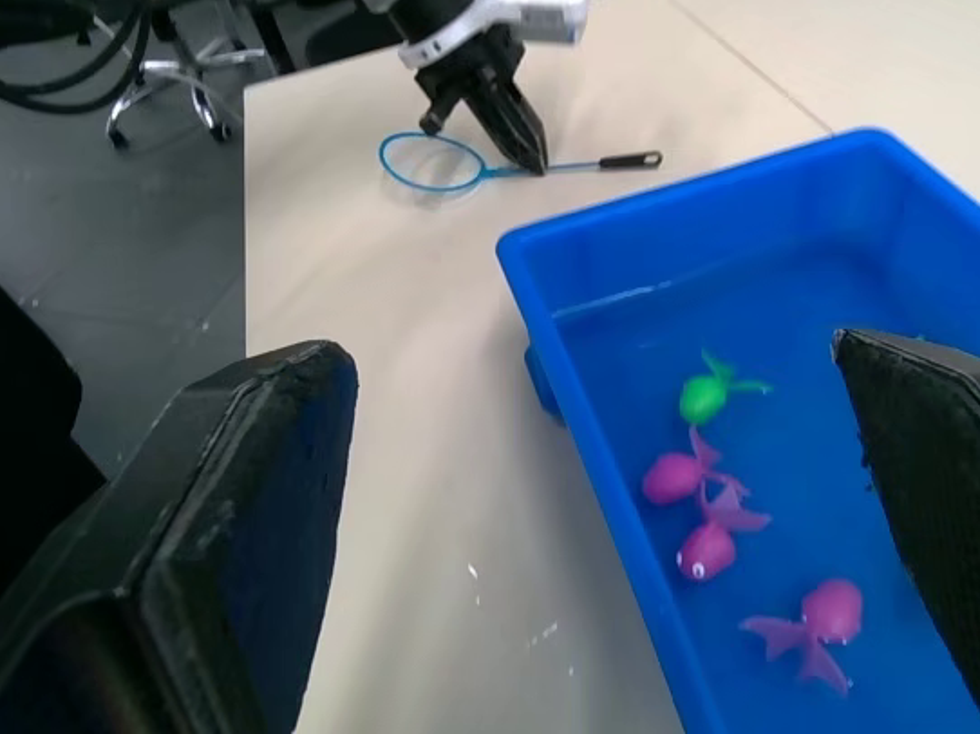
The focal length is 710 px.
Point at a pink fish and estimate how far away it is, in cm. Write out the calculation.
Pixel: (832, 608)
Opposite edges: (744, 620), (851, 638)
Apparent span = √((851 - 744)² + (638 - 620)²) = 109 px
Real span ≈ 3.3 cm
Distance = focal length · real span / apparent span = 710 · 3.3 / 109 = 21.5 cm
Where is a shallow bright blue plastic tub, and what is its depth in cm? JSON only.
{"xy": [744, 263], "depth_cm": 32.8}
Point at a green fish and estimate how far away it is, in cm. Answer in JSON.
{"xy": [707, 391], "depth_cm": 29.8}
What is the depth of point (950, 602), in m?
0.074
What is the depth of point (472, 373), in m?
0.350
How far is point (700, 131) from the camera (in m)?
0.483
